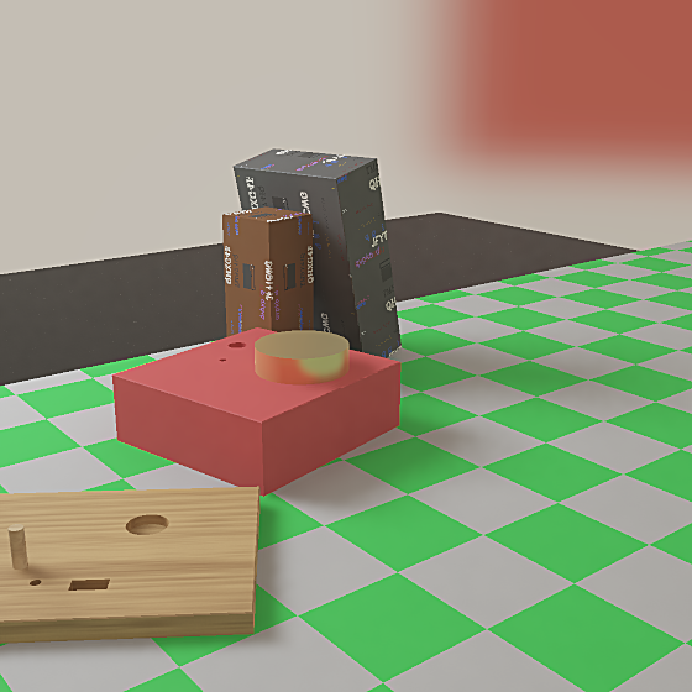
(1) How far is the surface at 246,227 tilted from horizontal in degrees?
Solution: 90°
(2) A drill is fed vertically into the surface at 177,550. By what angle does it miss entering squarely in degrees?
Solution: 0°
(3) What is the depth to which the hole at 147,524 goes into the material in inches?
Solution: 0.2 in
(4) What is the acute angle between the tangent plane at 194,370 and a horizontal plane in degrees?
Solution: 0°
